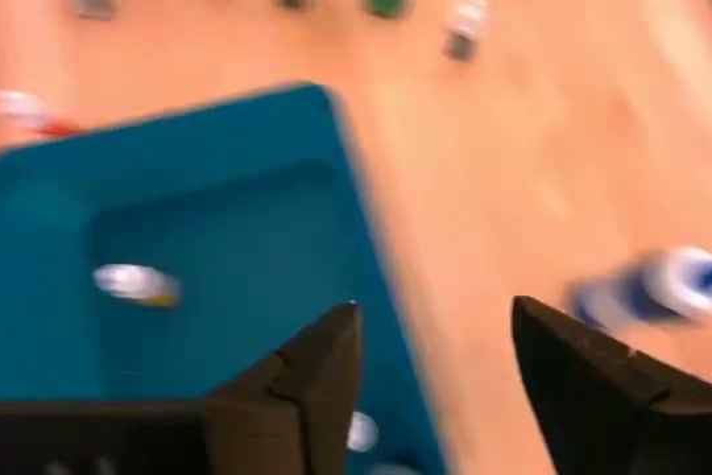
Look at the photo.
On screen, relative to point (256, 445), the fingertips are higher.
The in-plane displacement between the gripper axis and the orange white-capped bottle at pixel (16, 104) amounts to 227 millimeters left and 43 millimeters up.
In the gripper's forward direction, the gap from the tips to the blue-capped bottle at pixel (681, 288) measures 71 millimeters.
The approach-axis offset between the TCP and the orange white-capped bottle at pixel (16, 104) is 156 millimeters.
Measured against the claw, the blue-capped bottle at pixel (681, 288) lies right.
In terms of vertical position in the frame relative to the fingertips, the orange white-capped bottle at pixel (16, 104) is further up.
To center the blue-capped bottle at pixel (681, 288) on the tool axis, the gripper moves 114 millimeters right and 30 millimeters down.
